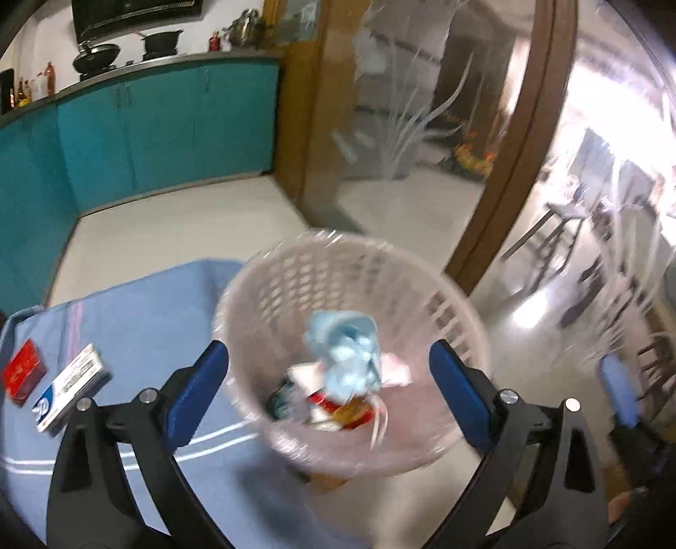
Prompt: Does the camera see the pale lattice basket at column 296, row 270 from a shorter distance than point column 184, row 155? True or false?
Response: true

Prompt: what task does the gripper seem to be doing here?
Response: It seems to be putting small items into a basket or taking them out.

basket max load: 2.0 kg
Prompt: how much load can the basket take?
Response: The basket can take up to 2.0 kg.

Prompt: I'd like the distance from the camera to the blue cloth-covered table at column 140, row 313. Tell me briefly.
Response: Looks like 252 mm.

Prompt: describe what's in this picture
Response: A two-jawed gripper is over a pale lattice basket holding a crumpled light blue item and some packets, next to a blue cloth with two small boxes on it, with teal cabinets and a glass-paned wooden frame behind.

Prompt: How far do you reckon point column 184, row 155 is from the pale lattice basket at column 296, row 270? Tell me briefly.
Response: Estimated: 1268 mm.

Prompt: What's the range from the camera to the light blue face mask at column 347, row 355? Tell me briefly.
Response: Around 183 mm.

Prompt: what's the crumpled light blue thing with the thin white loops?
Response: Looks like a face mask

